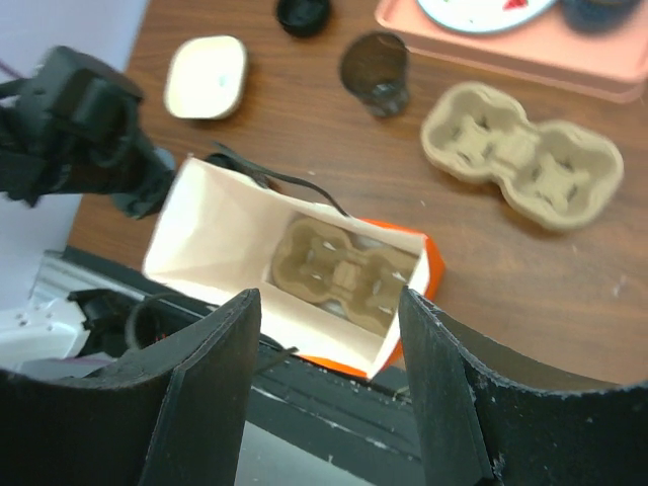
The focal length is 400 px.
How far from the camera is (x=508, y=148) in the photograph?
17.75 inches

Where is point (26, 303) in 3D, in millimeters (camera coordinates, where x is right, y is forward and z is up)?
(-587, 756, -104)

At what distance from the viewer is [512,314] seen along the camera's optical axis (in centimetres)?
48.5

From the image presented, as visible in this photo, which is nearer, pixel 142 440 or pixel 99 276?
pixel 142 440

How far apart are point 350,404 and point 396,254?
21.0cm

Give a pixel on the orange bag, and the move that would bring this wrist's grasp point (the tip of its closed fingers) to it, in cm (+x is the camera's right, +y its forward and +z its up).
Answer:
(204,233), offset (-12.1, 23.3, 3.3)

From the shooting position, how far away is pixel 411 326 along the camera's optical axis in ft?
0.420

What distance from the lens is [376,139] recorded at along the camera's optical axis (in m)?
0.577

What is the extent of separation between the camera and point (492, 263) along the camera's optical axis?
501 millimetres

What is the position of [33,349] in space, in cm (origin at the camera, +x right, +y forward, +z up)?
(-35.1, 46.3, -11.8)

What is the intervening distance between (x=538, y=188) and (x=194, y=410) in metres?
0.490

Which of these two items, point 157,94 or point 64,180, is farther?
point 157,94

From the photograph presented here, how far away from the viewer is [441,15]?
1.771 ft

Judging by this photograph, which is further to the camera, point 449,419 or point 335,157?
point 335,157

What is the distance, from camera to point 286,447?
54.7cm

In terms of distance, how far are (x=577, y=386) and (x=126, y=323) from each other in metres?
0.600

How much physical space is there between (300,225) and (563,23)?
43.3cm

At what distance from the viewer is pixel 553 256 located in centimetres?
47.9
